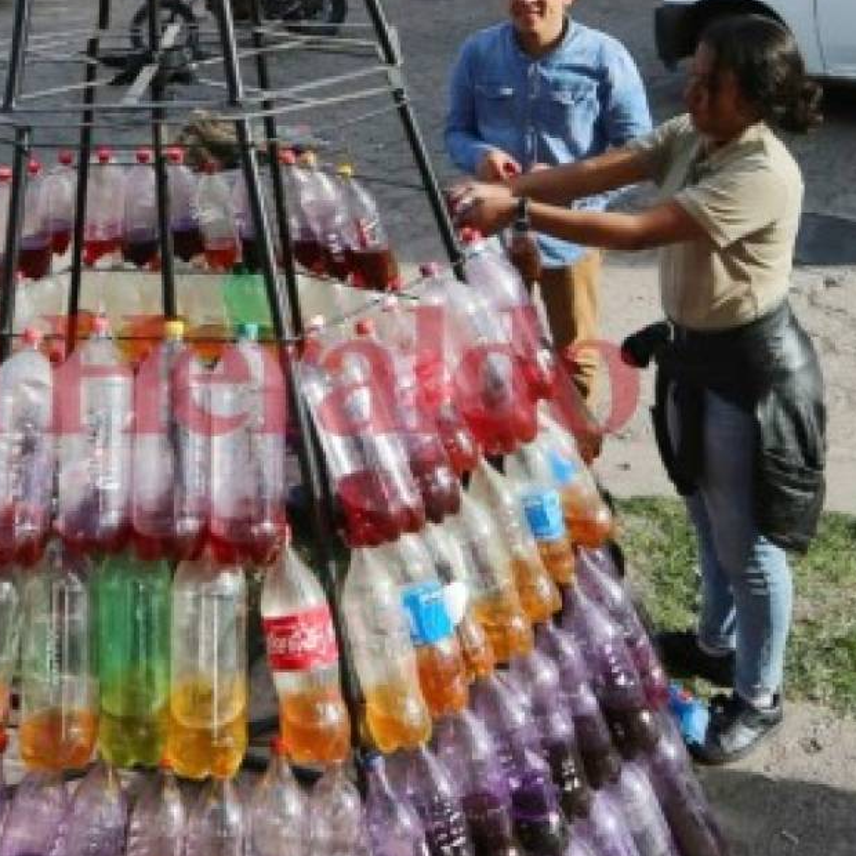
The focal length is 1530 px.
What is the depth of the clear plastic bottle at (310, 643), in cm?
275.6
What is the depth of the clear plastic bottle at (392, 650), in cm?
286.3
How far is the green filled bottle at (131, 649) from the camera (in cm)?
282.0
